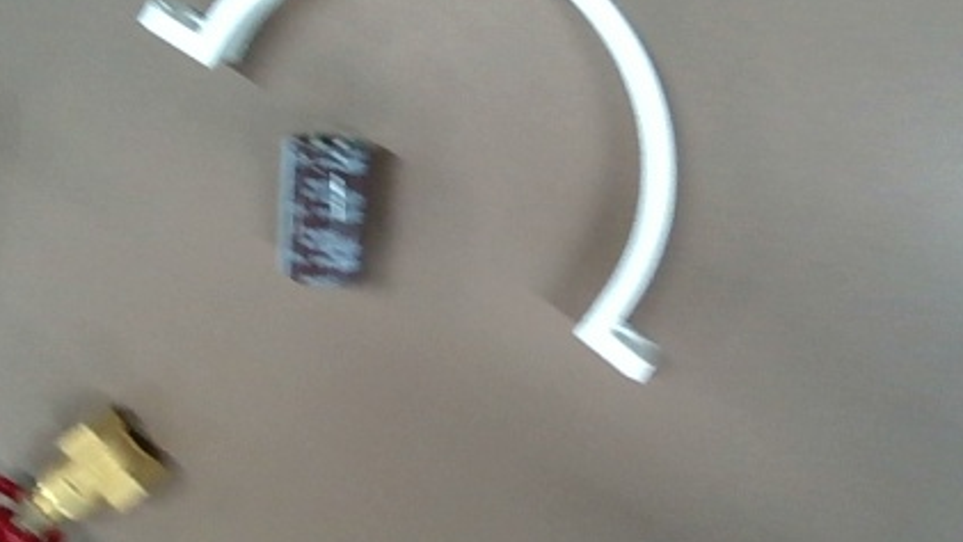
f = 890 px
**Question:** width of the small dark chip more than 40 mm? Return JSON.
**Answer:** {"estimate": false}

**Question:** The red wheel stays put; if you carried the small dark chip there, would you move it right or left across the image? Return JSON.
**Answer:** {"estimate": "left"}

**Question:** In the image, should the small dark chip move up or down to reach the red wheel? Return JSON.
**Answer:** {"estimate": "down"}

